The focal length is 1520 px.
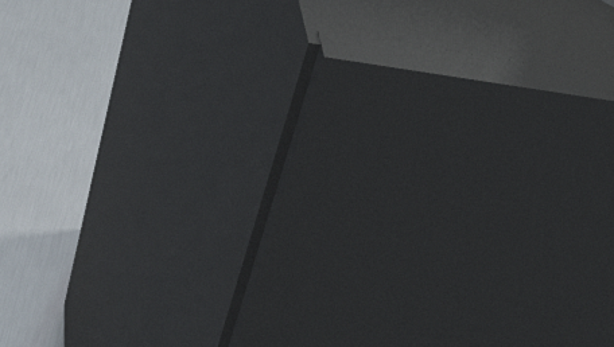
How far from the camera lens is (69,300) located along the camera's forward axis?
924mm

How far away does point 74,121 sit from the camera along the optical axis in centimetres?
110.8

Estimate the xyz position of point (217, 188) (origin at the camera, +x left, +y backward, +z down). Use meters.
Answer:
(0.031, -0.531, 0.005)

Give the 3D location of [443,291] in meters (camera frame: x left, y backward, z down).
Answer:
(-0.044, -0.486, 0.038)

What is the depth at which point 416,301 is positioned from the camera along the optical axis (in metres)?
0.49

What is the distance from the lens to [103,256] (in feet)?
2.63

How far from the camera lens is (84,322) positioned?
841 mm

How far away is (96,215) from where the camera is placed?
0.85 m

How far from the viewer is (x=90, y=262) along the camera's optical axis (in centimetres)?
84.6

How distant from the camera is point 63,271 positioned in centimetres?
97.5

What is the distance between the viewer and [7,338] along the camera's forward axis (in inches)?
35.99

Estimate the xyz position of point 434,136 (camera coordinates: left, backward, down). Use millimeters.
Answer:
(-38, -448, -11)

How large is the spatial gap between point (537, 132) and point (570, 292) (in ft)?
0.22
